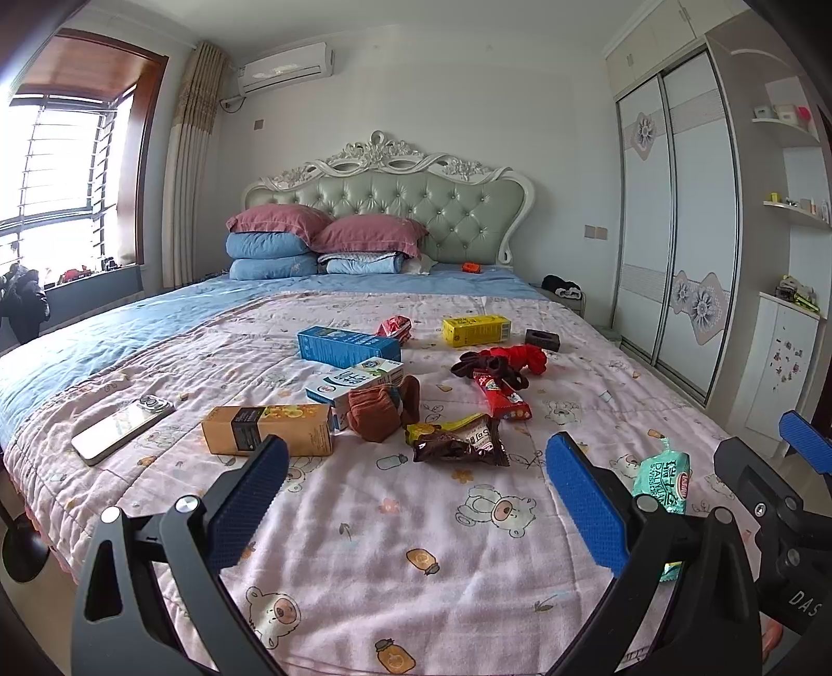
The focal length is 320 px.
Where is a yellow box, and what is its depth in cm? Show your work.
Location: (481, 329)
Edges: (442, 333), (510, 327)
Size in pixels = √((510 − 442)² + (333 − 327)²) = 68 px
Physical size ≈ 12.9 cm
Distance = focal length × physical size ÷ size in pixels = 320 × 12.9 ÷ 68 = 60.7 cm
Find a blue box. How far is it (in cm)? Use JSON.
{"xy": [339, 348], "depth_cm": 46.4}
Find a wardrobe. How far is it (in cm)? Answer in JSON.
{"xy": [677, 261], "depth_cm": 136.1}
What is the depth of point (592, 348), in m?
0.583
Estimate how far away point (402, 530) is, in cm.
19.1
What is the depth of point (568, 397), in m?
0.379
